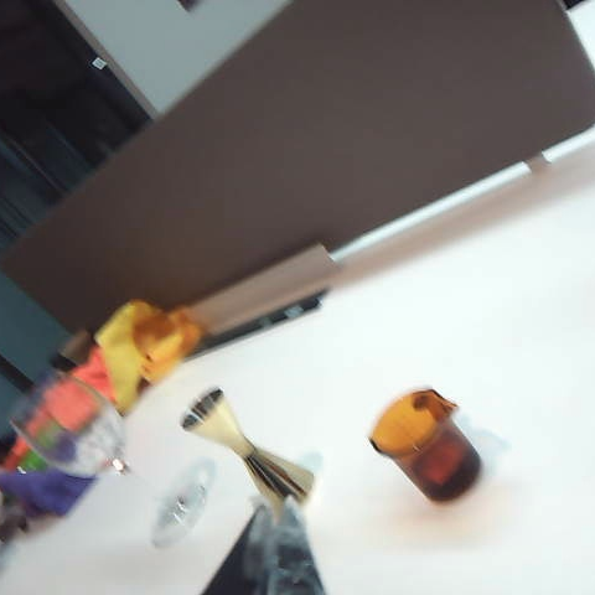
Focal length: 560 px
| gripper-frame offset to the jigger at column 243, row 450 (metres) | left by 0.07, down by 0.28, forward by 0.28 |
